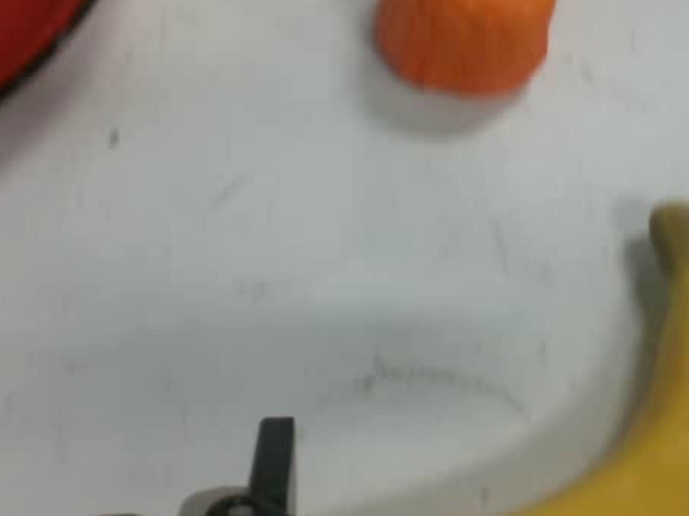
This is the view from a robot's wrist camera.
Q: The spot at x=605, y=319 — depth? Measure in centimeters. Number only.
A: 30
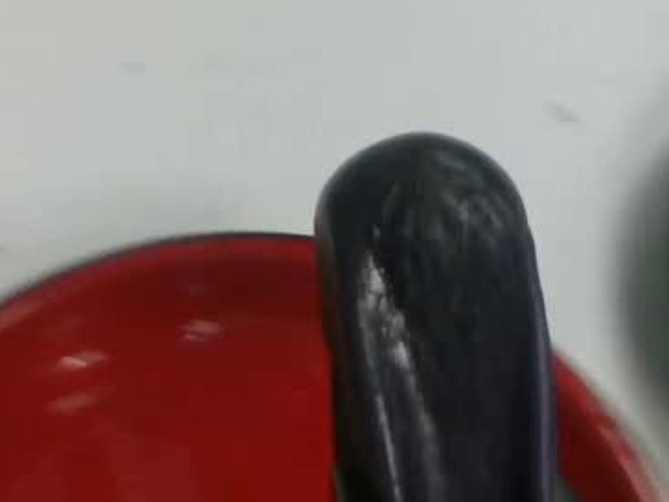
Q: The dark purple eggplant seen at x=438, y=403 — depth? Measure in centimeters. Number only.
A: 16
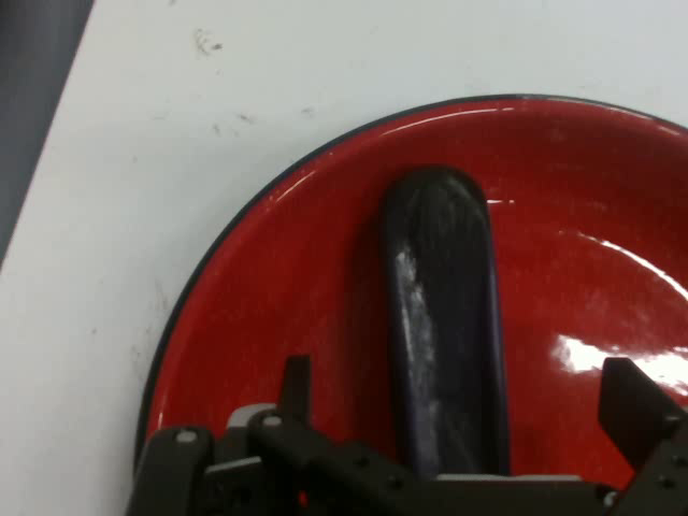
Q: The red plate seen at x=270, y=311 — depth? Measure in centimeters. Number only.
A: 23
